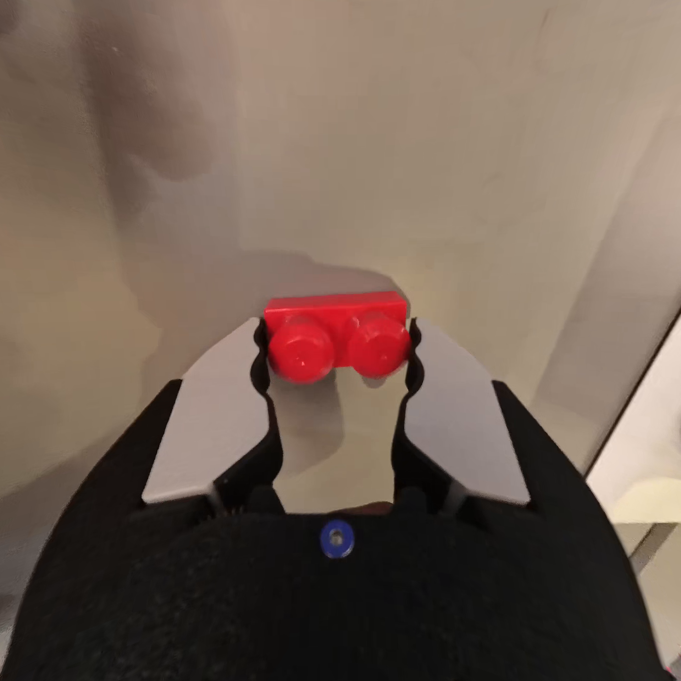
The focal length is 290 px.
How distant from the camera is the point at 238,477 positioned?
64mm

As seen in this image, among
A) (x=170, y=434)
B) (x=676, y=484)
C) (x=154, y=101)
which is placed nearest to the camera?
(x=170, y=434)

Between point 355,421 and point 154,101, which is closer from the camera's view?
point 154,101

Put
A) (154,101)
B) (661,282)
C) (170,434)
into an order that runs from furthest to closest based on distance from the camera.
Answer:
(661,282) > (154,101) > (170,434)

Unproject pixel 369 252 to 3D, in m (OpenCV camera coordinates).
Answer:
(0.014, -0.042, 0.137)

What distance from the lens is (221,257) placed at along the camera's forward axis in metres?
0.13

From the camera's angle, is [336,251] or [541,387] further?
[541,387]

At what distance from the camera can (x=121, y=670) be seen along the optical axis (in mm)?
36

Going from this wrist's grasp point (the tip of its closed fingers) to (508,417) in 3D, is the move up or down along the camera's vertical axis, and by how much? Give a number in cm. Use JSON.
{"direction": "down", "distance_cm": 3.1}

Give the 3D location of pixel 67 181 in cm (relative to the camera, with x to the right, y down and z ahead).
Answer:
(-10.9, -6.3, 11.4)

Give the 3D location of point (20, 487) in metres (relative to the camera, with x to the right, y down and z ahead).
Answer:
(-0.186, 0.085, 0.166)

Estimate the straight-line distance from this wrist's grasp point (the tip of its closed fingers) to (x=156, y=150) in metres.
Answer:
0.10

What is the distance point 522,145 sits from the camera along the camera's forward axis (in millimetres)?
125

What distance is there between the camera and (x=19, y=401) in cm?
14.7

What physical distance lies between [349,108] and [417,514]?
14.0 centimetres

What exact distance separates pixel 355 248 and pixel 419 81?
0.222ft

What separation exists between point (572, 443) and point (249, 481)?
0.743 ft

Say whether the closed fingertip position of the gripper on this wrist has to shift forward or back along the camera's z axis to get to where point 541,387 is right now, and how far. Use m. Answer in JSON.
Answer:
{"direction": "forward", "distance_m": 0.033}

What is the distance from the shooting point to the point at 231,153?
4.57 inches

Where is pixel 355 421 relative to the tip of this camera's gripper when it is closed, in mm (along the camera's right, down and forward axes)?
(10, 59, 30)

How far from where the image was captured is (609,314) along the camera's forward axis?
0.16 metres

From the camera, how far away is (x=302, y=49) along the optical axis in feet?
0.35

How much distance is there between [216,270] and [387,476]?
16.4 centimetres

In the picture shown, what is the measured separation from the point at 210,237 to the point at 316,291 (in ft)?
0.17

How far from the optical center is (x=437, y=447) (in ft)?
0.23

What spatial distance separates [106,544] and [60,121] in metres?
0.14
